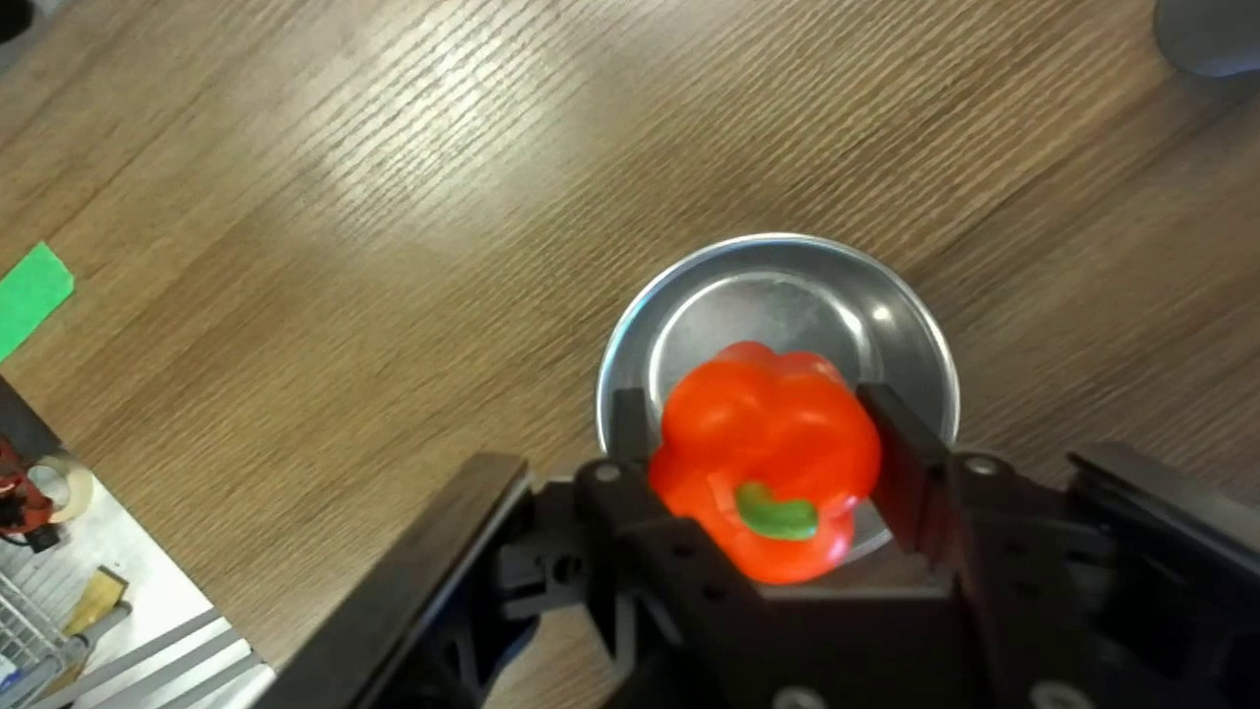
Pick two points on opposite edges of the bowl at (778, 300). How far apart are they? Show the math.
Physical size: about 11.0 cm
Edge pixels: (608, 344), (942, 336)
Apparent size = sqrt((942 - 608)^2 + (344 - 336)^2) = 334 px
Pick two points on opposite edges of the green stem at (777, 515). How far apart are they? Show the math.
Physical size: about 1.6 cm
Edge pixels: (736, 500), (816, 530)
Apparent size = sqrt((816 - 736)^2 + (530 - 500)^2) = 85 px
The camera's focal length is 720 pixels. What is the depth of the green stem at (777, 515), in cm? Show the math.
Distance from the camera = focal length * physical size / apparent size = 720 * 1.6 / 85 = 13.6 cm
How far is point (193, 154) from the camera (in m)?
0.294
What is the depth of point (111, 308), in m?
0.311
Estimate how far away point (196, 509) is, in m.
0.325
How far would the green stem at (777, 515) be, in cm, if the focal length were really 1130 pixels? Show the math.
Distance from the camera = focal length * physical size / apparent size = 1130 * 1.6 / 85 = 21.3 cm
